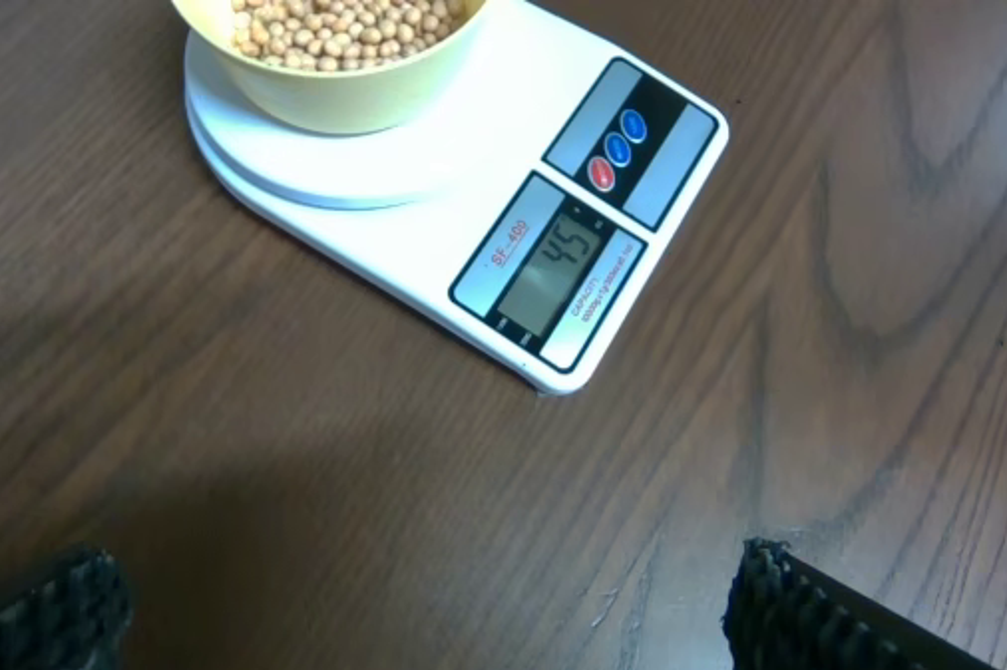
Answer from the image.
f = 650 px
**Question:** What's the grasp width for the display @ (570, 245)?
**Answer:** 2.0 cm

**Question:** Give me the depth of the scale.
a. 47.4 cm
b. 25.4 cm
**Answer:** b.

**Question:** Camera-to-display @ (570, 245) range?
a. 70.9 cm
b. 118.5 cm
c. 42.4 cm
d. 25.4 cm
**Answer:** d.

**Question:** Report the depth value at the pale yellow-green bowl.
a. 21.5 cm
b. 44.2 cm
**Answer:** a.

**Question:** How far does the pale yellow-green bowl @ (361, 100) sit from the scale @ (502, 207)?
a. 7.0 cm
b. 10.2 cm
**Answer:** a.

